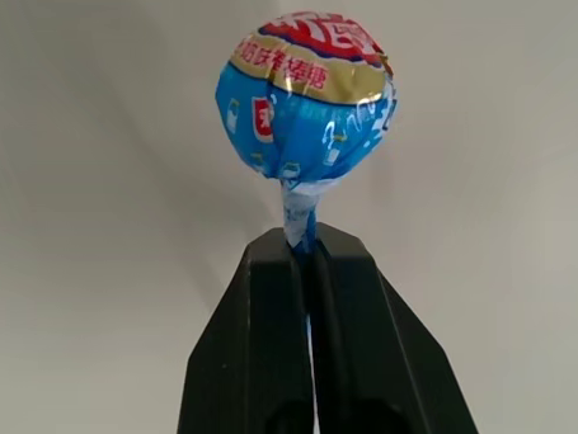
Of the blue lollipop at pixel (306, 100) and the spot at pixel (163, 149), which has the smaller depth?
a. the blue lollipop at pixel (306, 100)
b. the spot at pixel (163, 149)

a

